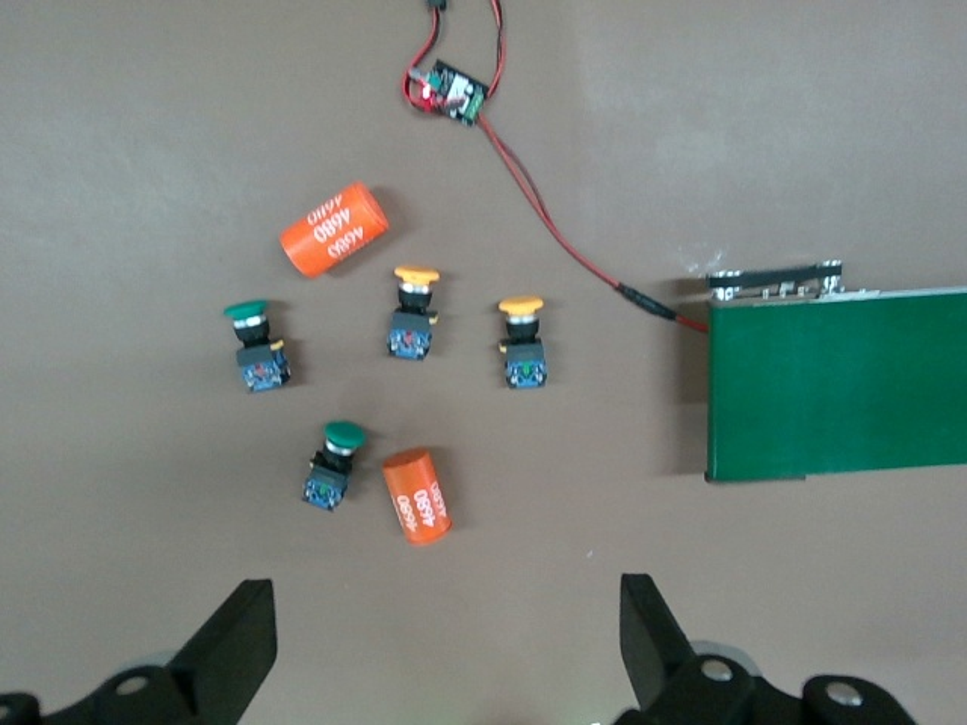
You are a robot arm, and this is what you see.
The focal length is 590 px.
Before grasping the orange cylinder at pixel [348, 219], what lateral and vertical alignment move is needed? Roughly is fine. left 10 cm; up 16 cm
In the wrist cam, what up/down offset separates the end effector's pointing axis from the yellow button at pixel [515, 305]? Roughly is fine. up 9 cm
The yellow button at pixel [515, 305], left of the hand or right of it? right
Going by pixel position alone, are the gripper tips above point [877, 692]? yes
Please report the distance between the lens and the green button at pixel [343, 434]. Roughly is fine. 54 cm
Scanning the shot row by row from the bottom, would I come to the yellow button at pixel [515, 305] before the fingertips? no
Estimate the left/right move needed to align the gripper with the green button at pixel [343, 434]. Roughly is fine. left 12 cm
